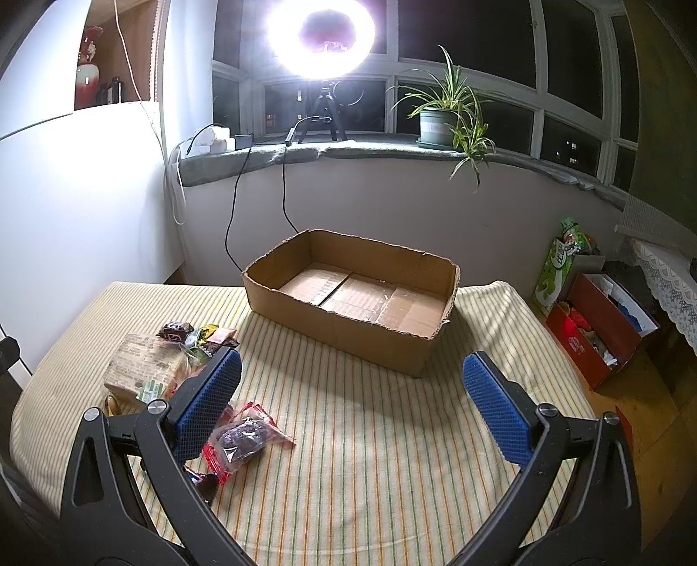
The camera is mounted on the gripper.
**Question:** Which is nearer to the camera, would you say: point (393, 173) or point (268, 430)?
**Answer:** point (268, 430)

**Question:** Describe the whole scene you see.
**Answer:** An empty, shallow cardboard box sits toward the back of a striped cloth, with several packaged items piled on the left and your two blue-padded grippers in the foreground. Behind it, a bright ring light and a potted plant with long, narrow leaves stand on a windowsill, and it is dark outside. A white cabinet is on the left, and a red box with things in it is on the floor to the right.

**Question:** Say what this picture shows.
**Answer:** Two black gripper arms with blue pads reach over a cloth-covered surface that holds an empty cardboard box and a small pile of packaged items.

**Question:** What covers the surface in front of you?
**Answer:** It is covered with a pale cloth with thin colored stripes.

